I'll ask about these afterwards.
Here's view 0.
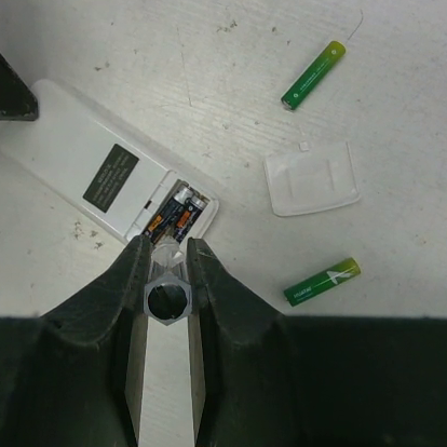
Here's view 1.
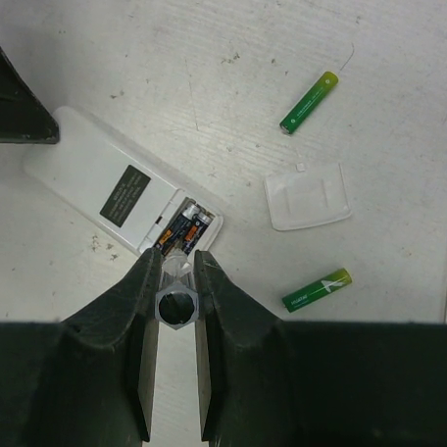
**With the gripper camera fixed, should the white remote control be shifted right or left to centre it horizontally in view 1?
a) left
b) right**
b

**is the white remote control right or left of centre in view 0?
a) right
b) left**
b

